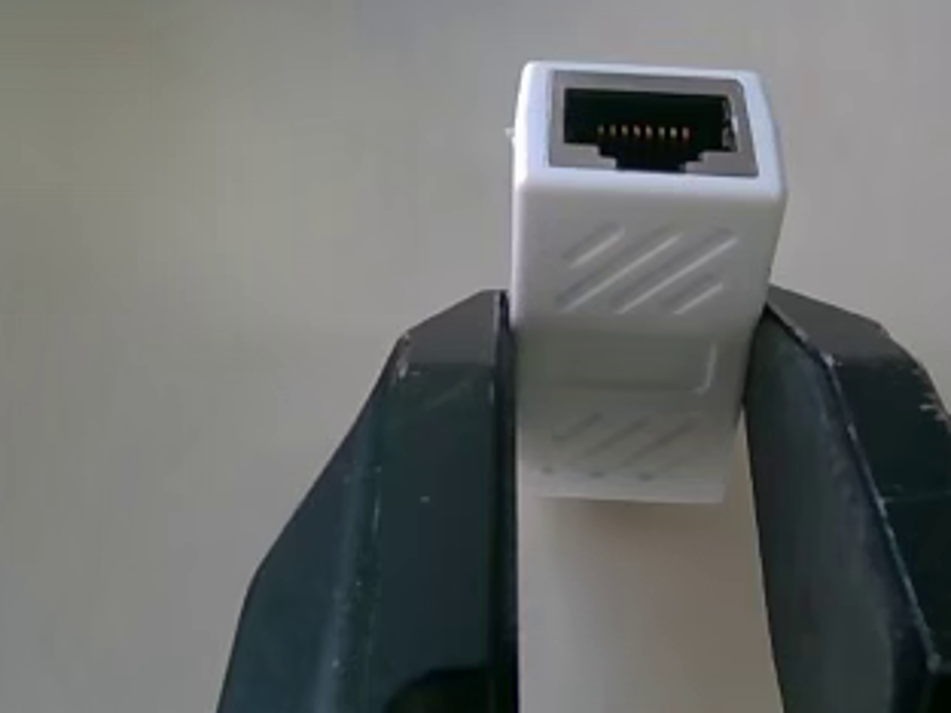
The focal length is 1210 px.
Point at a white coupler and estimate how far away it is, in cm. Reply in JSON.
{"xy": [638, 233], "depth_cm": 8.7}
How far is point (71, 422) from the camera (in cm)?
11.2
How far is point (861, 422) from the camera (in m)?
0.07
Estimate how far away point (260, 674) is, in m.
0.06
